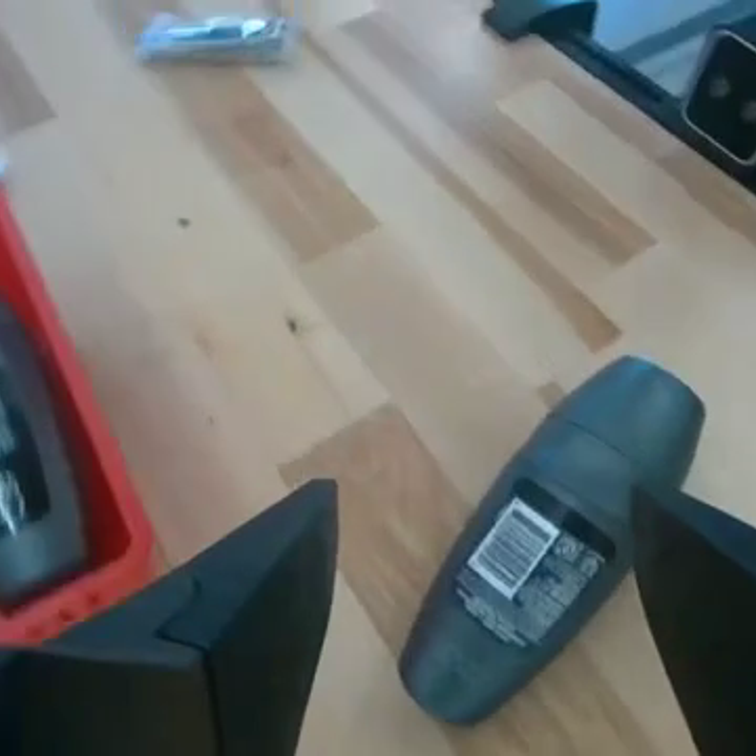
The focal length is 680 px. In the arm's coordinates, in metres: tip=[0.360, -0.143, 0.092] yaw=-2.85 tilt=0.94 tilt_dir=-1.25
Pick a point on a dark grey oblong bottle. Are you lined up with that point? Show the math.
Dark grey oblong bottle: at (538, 563)
Going straight down, the gripper lands at: (488, 632)
Offset right in the image ≈ 0.014 m
Offset up in the image ≈ 0.016 m
Image right, in the arm's axes = (cos(yaw), sin(yaw)) = (cos(-2.85), sin(-2.85)) = (-0.958, -0.287)
Image up, in the arm's axes = (-sin(yaw), cos(yaw)) = (0.287, -0.958)
Move = offset right * image right + offset up * image up = 0.014 * (-0.958, -0.287) + 0.016 * (0.287, -0.958) = (-0.009, -0.019) m
Goal = tip + move = (0.360, -0.143) + (-0.009, -0.019) = (0.351, -0.162) m
Length of the move = sqrt((-0.009)^2 + (-0.019)^2) = 0.021 m
Lined up (within 0.02 m)? 0.021 >= 0.02, so no
